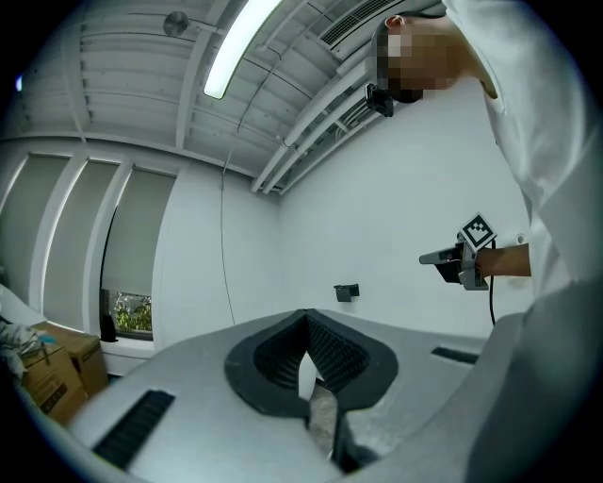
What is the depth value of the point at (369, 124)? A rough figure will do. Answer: about 116 centimeters
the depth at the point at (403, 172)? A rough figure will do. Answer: about 89 centimeters
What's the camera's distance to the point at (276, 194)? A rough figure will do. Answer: about 240 centimeters
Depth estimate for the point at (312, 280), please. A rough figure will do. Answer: about 150 centimeters
